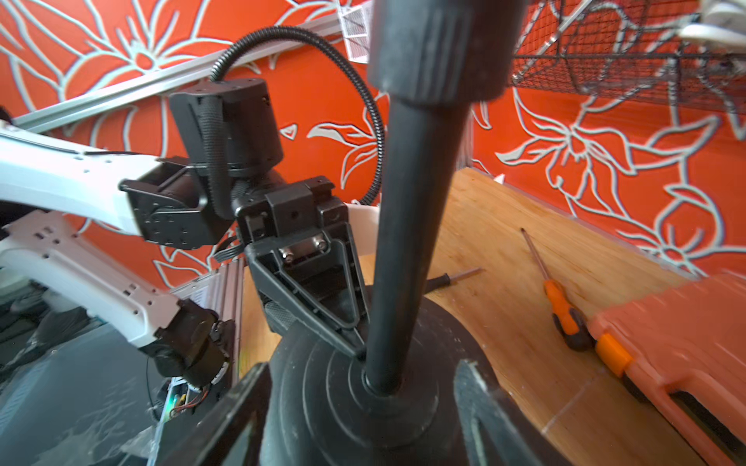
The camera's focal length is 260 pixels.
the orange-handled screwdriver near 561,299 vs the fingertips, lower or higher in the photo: higher
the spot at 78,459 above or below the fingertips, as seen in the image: below
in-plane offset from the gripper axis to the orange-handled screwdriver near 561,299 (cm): right: 29.6, then down: 18.1
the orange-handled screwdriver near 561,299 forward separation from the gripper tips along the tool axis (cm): 25.0
